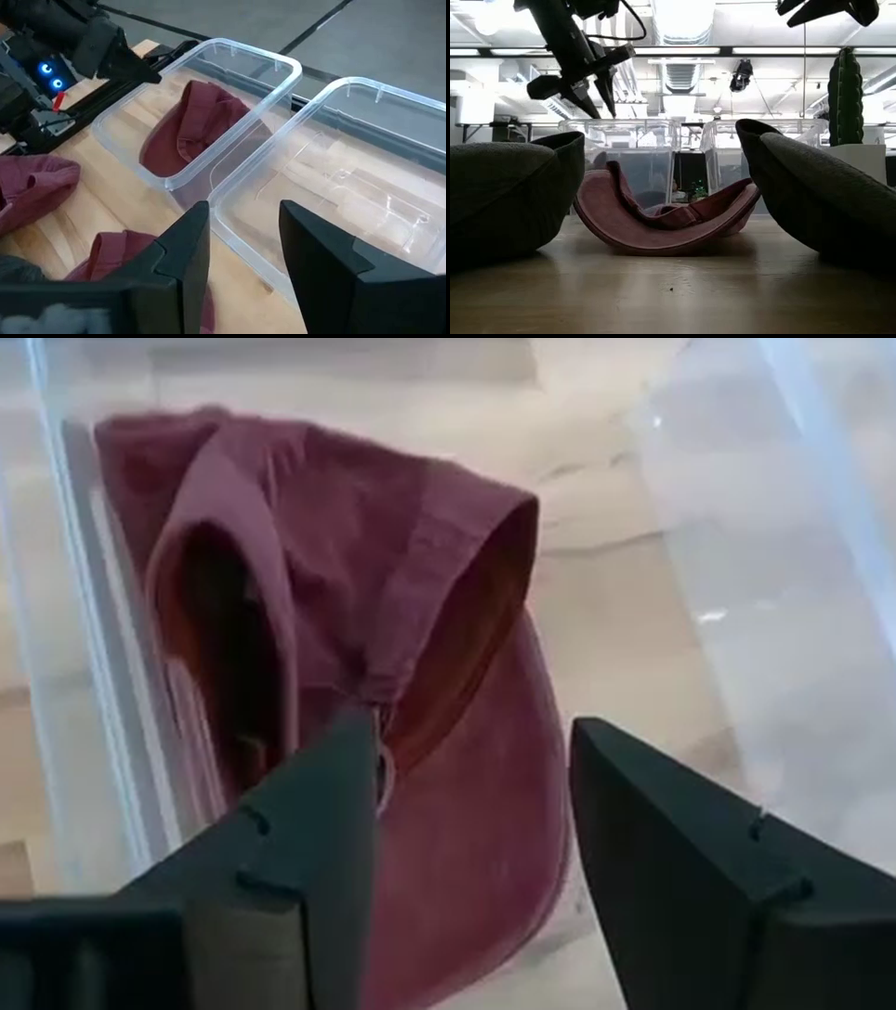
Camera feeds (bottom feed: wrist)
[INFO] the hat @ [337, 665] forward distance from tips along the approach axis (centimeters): 9.8
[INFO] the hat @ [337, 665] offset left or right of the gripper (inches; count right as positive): -1.2
